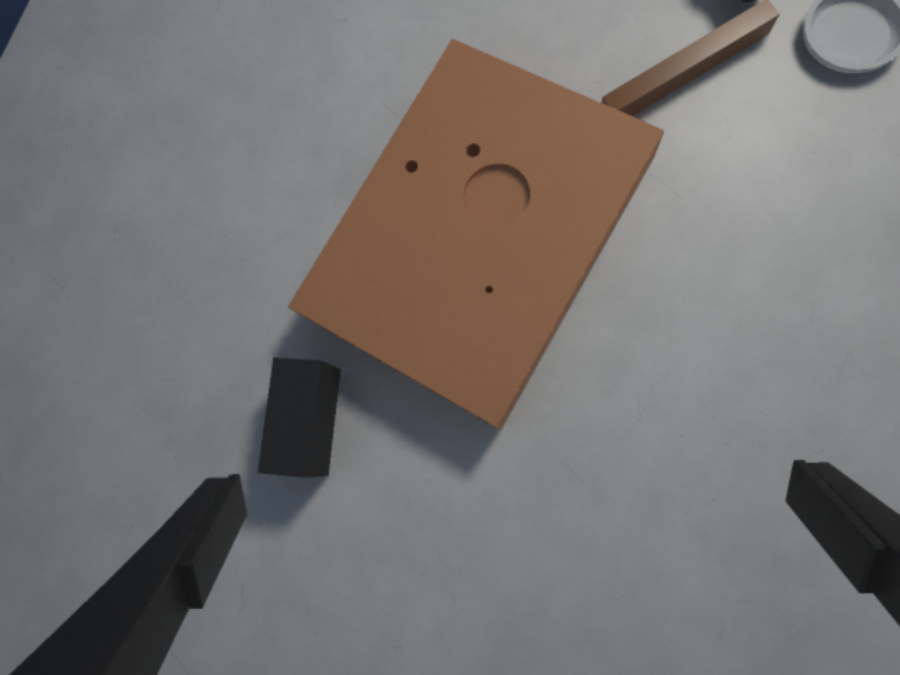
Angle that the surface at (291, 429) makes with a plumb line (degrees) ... 90
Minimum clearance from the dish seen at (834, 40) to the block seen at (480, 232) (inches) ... 5
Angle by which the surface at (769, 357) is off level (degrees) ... 0
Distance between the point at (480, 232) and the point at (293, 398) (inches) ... 6
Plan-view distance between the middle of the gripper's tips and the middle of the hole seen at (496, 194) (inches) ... 6
